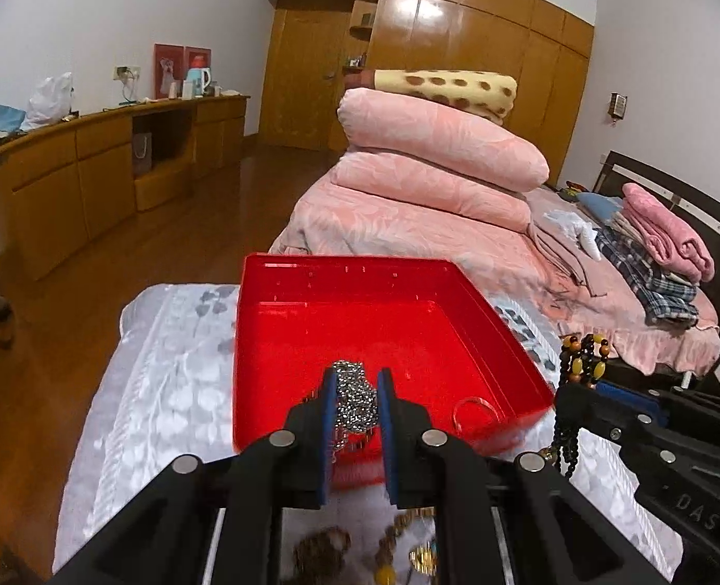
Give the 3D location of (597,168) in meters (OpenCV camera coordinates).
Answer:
(2.154, -1.127, 2.150)

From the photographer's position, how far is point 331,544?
0.157m

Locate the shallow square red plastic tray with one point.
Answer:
(393,336)

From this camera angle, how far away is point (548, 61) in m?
2.193

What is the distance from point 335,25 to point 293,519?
3.968 m

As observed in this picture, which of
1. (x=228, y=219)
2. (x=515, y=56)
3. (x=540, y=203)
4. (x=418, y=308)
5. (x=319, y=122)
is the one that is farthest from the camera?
(x=319, y=122)

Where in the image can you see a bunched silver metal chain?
[354, 393]

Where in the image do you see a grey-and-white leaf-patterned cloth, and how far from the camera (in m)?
(169, 373), 0.248 m

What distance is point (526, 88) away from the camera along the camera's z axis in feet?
7.952

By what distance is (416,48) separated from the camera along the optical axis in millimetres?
2386

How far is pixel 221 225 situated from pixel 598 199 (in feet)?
7.394

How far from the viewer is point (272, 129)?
134.13 inches

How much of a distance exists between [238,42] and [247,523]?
11.731 feet

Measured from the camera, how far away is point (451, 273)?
1.246ft

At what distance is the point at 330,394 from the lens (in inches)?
4.14

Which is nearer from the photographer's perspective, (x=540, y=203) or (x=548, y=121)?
(x=540, y=203)

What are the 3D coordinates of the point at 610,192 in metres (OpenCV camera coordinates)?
(2.002, -0.800, 1.877)

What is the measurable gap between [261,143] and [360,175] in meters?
3.147

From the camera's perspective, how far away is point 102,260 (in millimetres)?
1082

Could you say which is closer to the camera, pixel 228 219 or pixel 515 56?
pixel 228 219
